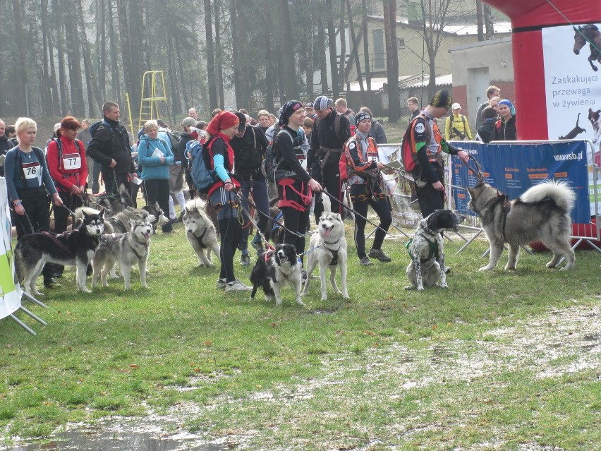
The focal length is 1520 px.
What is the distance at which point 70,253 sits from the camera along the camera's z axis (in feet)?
59.5

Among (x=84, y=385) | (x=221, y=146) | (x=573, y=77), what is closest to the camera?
(x=84, y=385)

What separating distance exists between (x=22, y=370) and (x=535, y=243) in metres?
10.2

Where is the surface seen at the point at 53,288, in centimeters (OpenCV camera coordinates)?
(-317, 81, 1958)

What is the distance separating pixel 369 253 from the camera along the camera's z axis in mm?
20828

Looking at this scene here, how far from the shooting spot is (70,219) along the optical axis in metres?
21.3

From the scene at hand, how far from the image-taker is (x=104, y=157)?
2312cm

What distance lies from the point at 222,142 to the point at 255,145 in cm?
322

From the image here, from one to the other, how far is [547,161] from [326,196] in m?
3.32

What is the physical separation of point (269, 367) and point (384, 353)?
1.02m

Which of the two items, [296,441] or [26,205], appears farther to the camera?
[26,205]

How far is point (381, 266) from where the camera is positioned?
20.0 metres

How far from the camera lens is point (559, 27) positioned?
19.9 metres

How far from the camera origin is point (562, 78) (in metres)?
20.1

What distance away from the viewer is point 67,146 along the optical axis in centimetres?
2012

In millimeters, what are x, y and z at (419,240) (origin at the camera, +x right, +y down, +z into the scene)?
(1285, 160, 16484)

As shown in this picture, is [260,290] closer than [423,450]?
No

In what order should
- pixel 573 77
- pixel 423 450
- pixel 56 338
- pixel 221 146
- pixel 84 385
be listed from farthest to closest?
1. pixel 573 77
2. pixel 221 146
3. pixel 56 338
4. pixel 84 385
5. pixel 423 450

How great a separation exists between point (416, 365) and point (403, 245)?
12073mm

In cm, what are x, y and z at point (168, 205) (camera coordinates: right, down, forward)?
(-246, -38, 2836)

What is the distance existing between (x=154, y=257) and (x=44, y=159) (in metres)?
6.46

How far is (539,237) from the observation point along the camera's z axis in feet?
58.3

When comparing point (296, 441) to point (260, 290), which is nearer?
point (296, 441)
